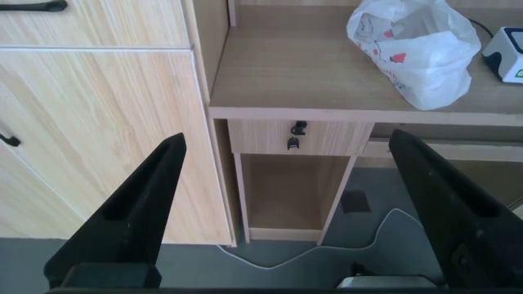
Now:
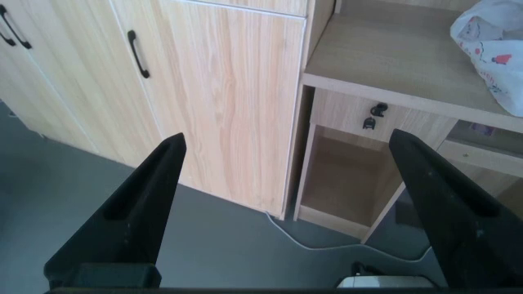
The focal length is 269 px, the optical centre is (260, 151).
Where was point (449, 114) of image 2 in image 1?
[366, 119]
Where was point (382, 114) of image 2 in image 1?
[303, 132]
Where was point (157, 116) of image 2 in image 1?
[52, 182]
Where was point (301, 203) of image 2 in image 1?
[250, 226]
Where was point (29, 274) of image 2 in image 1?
out of view
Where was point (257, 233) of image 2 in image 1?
[212, 270]
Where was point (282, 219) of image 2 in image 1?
[234, 245]
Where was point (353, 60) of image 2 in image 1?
[260, 80]
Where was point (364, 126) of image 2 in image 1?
[289, 147]
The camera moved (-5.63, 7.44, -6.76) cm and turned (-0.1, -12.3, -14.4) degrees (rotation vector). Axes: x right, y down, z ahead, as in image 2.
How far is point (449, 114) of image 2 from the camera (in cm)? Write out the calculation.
Same point in image 1: (366, 119)
Lens distortion: small
With the camera's turn undone = (366, 119) rotated by (0.1, 12.3, 14.4) degrees = (445, 153)
Parallax in y = 153 - 114 = 39 px
Pixels from centre = 153 - 151 = 2 px
Depth = (focal length * move down - pixels from centre * move ahead) / parallax = (269 * 7.44 - 2 * (-6.76)) / 39 = (2001.36 - (-13.52)) / 39 = 2014.88 / 39 = 51.7 cm
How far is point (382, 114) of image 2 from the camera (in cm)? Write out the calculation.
Same point in image 1: (303, 132)
Lens distortion: small
With the camera's turn undone = (303, 132) rotated by (0.1, 12.3, 14.4) degrees = (368, 150)
Parallax in y = 150 - 114 = 36 px
Pixels from centre = 150 - 151 = -1 px
Depth = (focal length * move down - pixels from centre * move ahead) / parallax = (269 * 7.44 - (-1) * (-6.76)) / 36 = (2001.36 - 6.76) / 36 = 1994.6 / 36 = 55.4 cm
